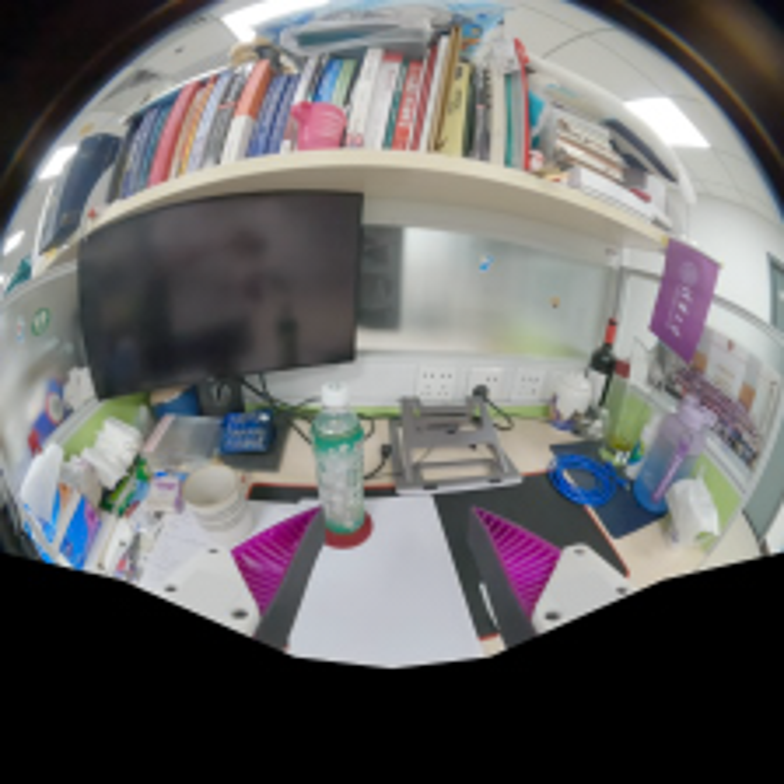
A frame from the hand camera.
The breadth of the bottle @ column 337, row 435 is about five centimetres.
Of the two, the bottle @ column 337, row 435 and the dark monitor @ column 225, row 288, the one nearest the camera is the bottle.
